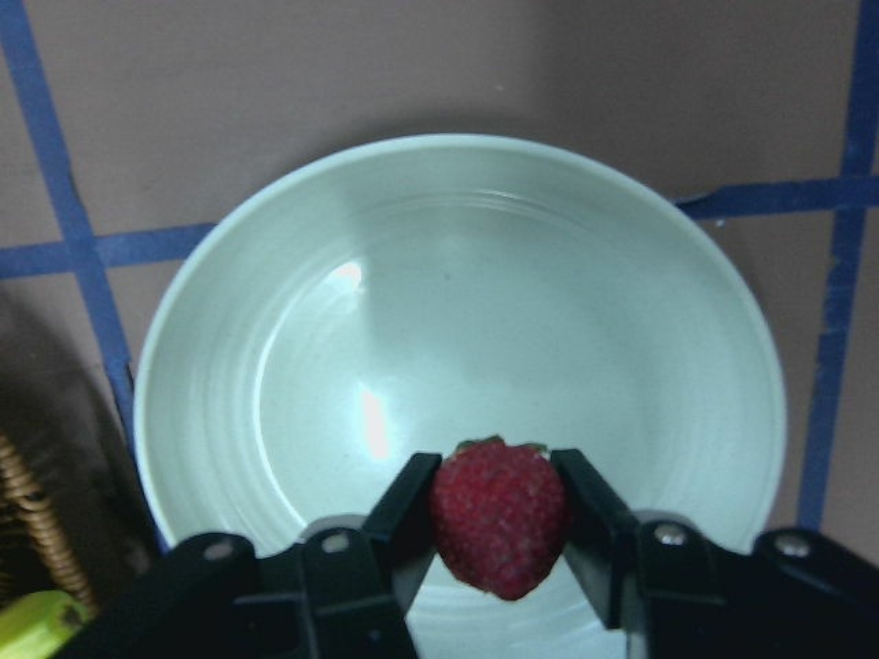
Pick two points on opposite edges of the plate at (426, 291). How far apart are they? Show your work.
True size ≈ 17.7 cm
Opposite edges: (144, 346), (770, 340)
Size in the image = √((770 - 144)² + (346 - 340)²) = 626 px
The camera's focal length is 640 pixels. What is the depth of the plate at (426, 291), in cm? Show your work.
Distance = focal length × true size / size in the image = 640 × 17.7 / 626 = 18.1 cm
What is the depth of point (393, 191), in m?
0.178
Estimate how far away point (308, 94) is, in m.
0.180
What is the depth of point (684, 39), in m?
0.176
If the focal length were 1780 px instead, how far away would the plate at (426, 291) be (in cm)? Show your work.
Distance = focal length × true size / size in the image = 1780 × 17.7 / 626 = 50.3 cm
